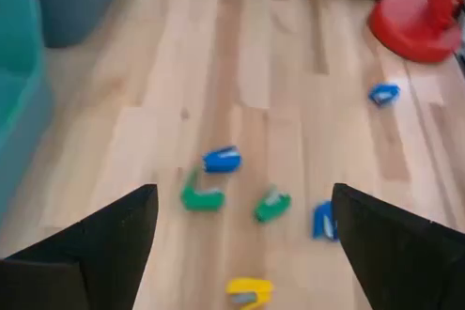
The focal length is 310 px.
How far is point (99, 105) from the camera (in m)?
0.35
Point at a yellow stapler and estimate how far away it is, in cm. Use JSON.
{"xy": [249, 290], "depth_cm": 26.0}
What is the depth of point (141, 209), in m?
0.09
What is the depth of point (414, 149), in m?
0.39
